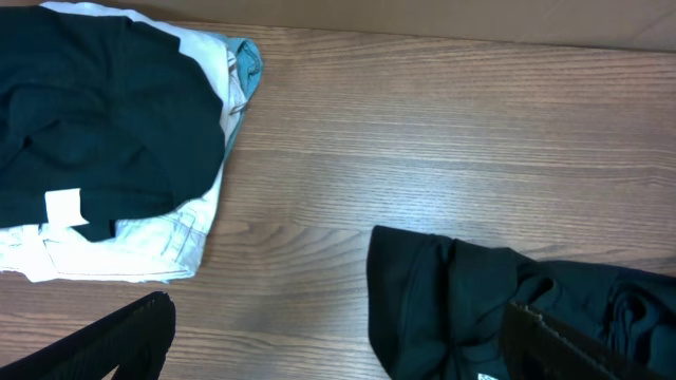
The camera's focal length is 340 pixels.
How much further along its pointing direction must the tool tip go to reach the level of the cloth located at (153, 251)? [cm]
~18cm
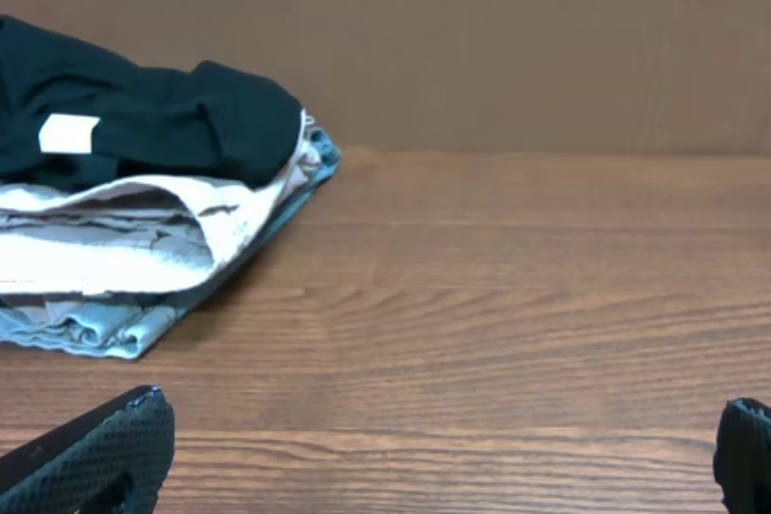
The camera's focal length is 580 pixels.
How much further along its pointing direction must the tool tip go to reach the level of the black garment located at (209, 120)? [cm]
~30cm
